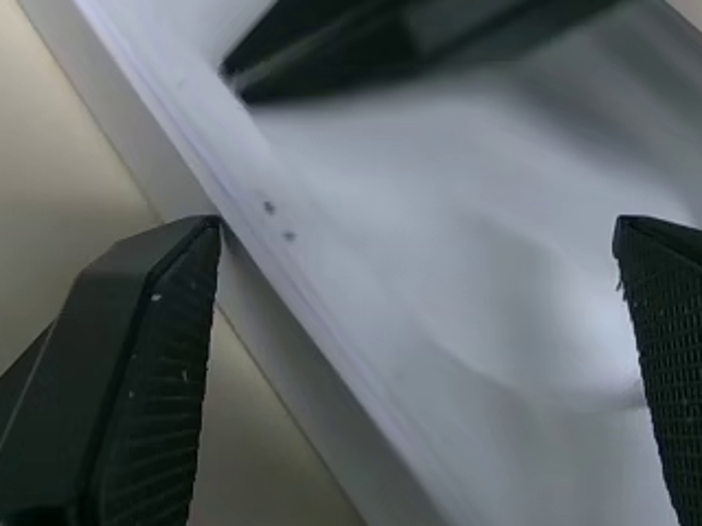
What distance is there between the point at [367, 229] and the point at [42, 413] (cm)? Leave out the unit. Answer: 6.7
The point at [657, 178] is how far from the point at [641, 191] (cm)? Leave out the unit. Answer: 0.5
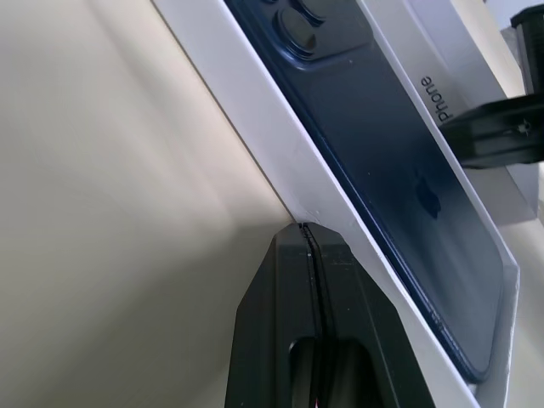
What distance is there between the point at [404, 339] and the point at [134, 95] (cm)? Leave out the unit. Answer: 8.2
The point at [201, 18] is how far from the point at [136, 279] (cm)? Leave out the unit. Answer: 7.0
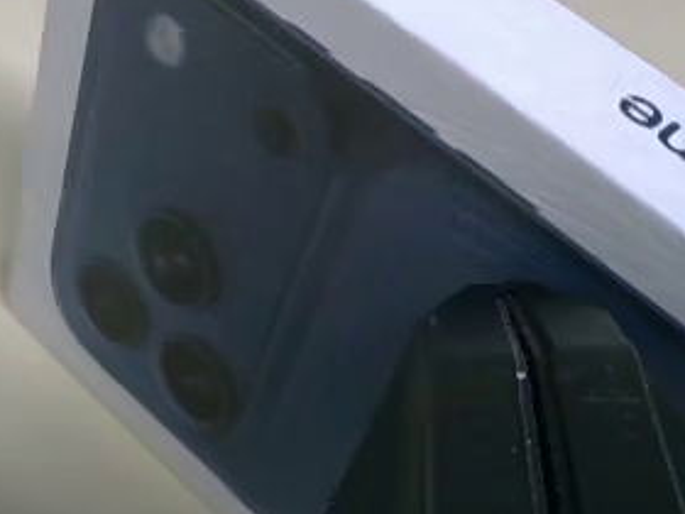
What distance is there between the point at [250, 505] and the point at [598, 182] (cm)? Leave out the unit. Answer: 7.8
The point at [130, 258] is how far from the point at [524, 304] (cm)? Leave out the unit. Answer: 7.0
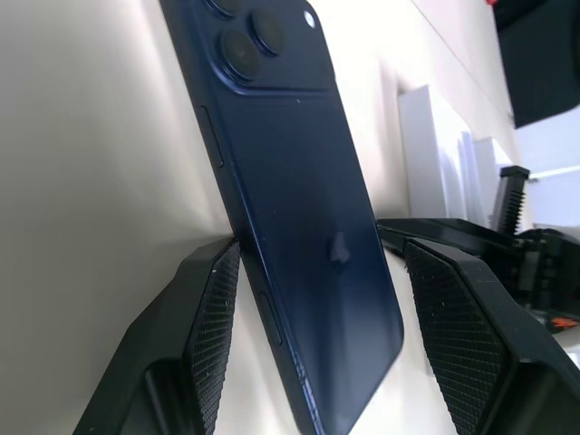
What distance is there between the point at [324, 408] and the point at [301, 284] (cm)? Leave out the unit. Answer: 3.9
The point at [433, 347] is how far from the point at [230, 258] (cm)? Leave out the unit. Answer: 5.5
